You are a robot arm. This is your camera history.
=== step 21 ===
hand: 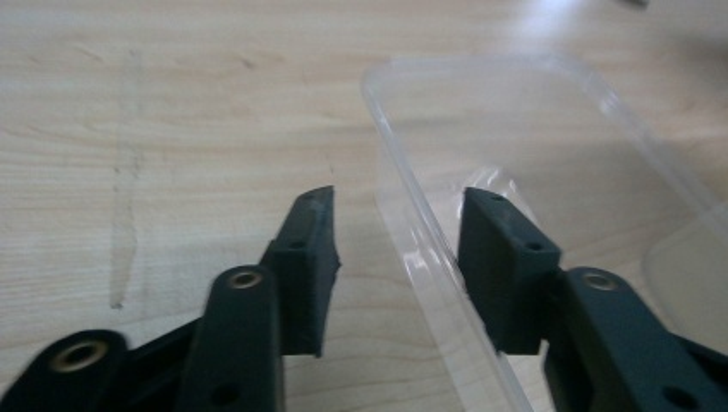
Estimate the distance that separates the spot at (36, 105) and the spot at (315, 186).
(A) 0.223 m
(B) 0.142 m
(B)
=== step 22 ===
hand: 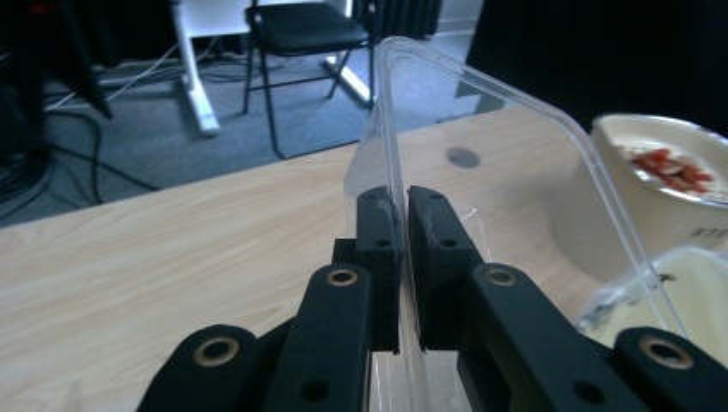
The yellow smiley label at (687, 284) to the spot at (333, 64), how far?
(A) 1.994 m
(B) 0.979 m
(A)
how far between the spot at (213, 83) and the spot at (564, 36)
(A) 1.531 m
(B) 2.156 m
(A)
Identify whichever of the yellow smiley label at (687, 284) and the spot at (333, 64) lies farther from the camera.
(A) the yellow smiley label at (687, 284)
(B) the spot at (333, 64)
(B)
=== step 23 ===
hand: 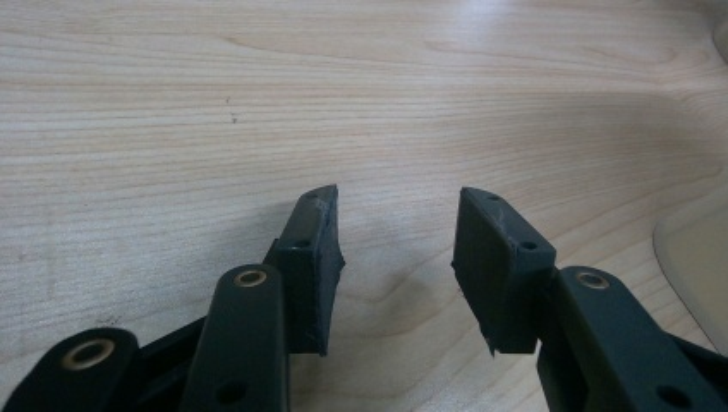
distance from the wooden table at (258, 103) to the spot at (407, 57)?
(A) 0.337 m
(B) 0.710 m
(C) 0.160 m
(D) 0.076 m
(D)
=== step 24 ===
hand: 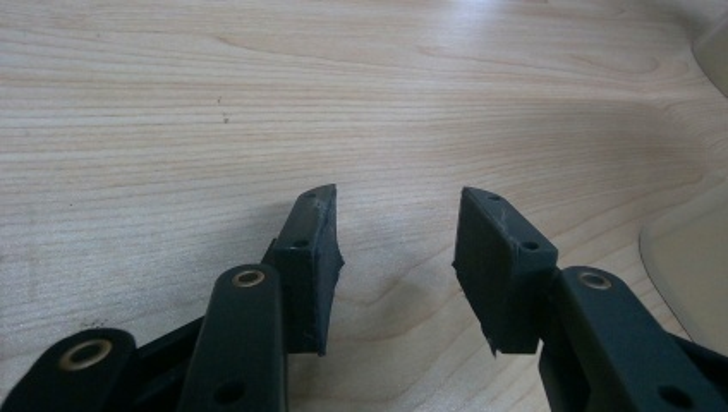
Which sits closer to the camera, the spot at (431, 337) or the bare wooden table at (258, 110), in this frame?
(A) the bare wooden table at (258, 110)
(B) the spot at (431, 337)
(B)
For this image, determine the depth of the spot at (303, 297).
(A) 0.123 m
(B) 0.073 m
(B)
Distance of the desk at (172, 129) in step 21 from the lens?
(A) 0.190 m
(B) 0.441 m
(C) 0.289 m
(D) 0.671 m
(A)
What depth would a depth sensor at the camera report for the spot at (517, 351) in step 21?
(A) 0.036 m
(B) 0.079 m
(B)
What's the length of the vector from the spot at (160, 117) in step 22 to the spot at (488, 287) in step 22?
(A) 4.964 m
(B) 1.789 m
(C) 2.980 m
(B)
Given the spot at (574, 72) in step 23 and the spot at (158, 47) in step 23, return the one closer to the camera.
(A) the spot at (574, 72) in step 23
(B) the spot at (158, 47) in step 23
(B)
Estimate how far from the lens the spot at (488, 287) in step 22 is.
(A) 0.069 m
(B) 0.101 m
(A)
